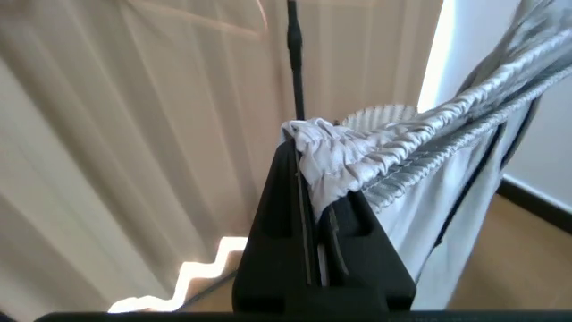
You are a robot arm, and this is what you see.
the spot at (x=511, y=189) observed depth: 116 cm
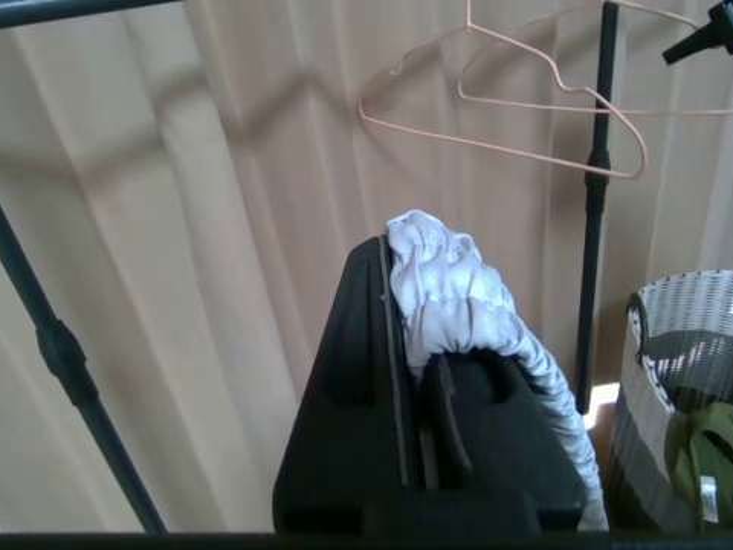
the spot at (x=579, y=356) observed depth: 87 cm
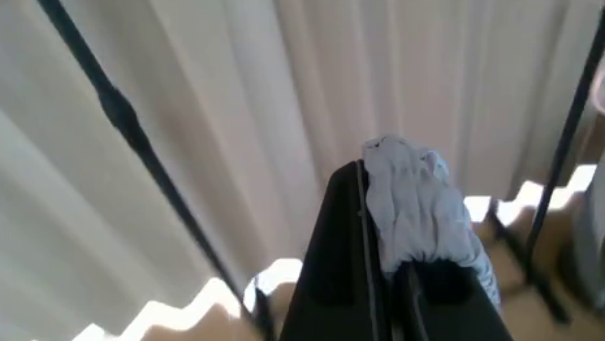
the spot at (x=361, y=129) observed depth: 87 cm
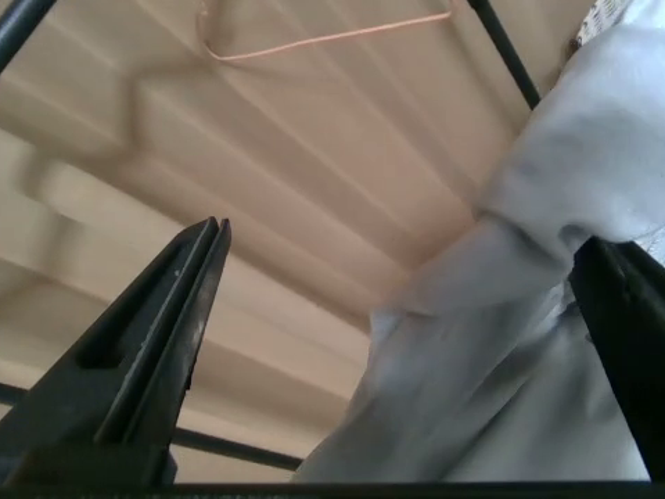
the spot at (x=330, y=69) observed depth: 70 cm
